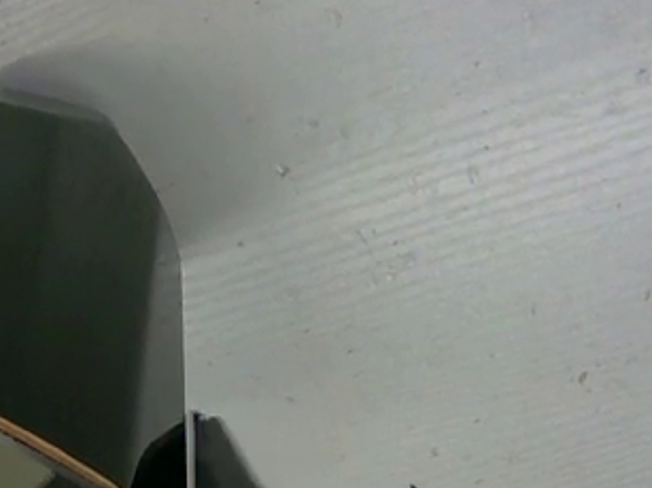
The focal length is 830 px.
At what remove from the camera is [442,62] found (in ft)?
0.65

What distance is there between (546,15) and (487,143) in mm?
30

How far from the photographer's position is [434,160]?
20.6 centimetres

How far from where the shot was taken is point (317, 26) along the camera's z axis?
0.19 meters

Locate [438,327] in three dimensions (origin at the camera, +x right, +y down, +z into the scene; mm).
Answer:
(29, 22, 222)

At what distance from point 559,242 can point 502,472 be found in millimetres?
70

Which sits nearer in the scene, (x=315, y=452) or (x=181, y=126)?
(x=181, y=126)

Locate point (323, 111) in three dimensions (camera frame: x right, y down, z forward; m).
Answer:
(-0.001, -0.031, 0.199)

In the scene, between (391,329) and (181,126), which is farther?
(391,329)

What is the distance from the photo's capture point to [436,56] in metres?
0.20

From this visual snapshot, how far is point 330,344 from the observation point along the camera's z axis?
22.2cm

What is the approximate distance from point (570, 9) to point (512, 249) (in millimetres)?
57

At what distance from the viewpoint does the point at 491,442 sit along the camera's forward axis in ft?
0.78

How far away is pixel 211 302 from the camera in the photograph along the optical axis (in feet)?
0.70

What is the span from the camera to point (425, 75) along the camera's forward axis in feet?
0.65

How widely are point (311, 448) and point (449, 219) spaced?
0.07 meters

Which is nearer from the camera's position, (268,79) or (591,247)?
(268,79)

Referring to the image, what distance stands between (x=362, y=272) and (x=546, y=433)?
2.86 inches

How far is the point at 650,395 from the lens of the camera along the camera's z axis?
9.22 inches

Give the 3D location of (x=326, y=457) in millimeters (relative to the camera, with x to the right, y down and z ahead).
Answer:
(0, 61, 235)

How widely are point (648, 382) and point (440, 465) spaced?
0.06m
